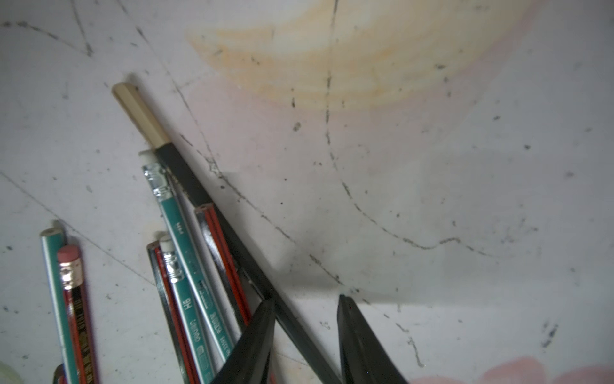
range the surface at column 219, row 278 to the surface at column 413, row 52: 120 mm
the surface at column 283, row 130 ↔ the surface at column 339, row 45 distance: 34 mm
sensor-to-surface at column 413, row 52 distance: 74 mm
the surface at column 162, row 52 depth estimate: 80 mm
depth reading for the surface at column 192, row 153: 89 mm
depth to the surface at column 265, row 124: 84 mm
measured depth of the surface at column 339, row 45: 75 mm
